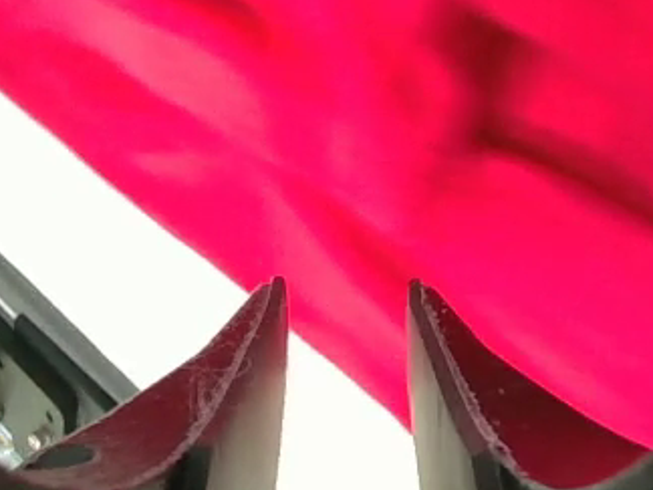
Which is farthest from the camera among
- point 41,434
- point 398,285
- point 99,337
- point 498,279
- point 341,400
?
point 41,434

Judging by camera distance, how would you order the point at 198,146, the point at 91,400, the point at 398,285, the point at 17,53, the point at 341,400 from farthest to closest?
the point at 91,400 > the point at 17,53 > the point at 341,400 > the point at 198,146 > the point at 398,285

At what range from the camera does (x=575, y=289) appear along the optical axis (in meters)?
0.165

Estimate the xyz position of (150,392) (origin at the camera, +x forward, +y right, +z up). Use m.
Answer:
(0.097, -0.021, -0.018)

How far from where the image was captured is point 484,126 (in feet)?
0.522

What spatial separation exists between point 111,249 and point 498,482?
0.833 feet

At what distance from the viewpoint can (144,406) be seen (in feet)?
0.301

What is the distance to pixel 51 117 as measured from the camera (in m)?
0.270

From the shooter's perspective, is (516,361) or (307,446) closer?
(516,361)

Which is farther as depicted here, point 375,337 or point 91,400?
point 91,400

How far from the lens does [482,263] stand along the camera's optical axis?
17.7 cm

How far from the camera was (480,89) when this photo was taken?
0.154 meters

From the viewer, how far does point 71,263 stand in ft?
1.067

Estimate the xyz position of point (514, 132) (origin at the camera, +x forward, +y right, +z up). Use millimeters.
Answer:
(156, 38, 23)

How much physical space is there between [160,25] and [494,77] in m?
0.090

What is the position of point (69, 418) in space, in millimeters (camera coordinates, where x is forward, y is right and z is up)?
(377, -120, -81)

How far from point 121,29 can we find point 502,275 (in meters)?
0.117

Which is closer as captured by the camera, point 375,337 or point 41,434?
point 375,337

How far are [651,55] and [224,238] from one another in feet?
0.445

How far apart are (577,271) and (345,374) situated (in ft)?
0.278

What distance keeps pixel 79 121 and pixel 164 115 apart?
4.6 centimetres

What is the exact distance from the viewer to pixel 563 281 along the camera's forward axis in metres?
0.165

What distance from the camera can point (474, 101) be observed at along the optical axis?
0.511 feet
